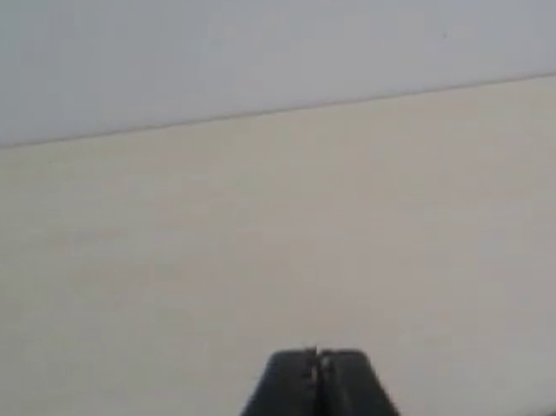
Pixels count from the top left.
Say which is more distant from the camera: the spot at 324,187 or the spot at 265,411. My answer is the spot at 324,187.
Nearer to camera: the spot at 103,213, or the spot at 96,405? Closer: the spot at 96,405
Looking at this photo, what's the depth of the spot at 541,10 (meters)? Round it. That's 0.54 m.
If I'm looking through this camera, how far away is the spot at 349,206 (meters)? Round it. Depth: 0.49 m.
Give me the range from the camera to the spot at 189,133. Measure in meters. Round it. The depth is 0.55 m.
